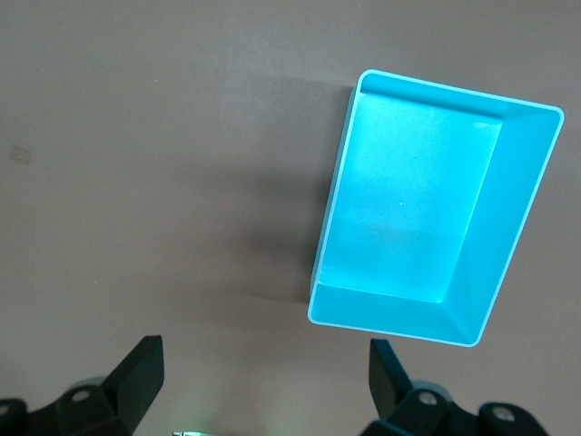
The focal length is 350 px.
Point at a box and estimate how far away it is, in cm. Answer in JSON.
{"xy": [408, 201], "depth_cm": 51.8}
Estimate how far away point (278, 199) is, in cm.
51.7
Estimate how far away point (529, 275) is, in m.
0.552
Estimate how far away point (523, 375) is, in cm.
60.4
